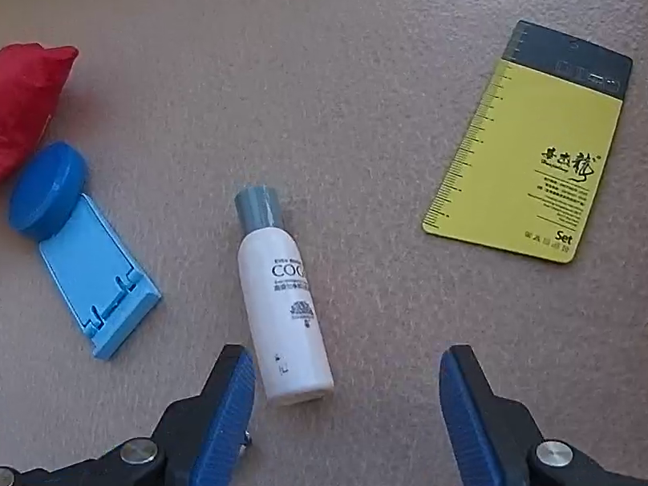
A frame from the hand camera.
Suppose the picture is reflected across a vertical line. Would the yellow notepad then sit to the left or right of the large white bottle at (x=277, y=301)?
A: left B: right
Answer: A: left
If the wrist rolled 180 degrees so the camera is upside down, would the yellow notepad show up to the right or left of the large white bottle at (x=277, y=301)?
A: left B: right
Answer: A: left
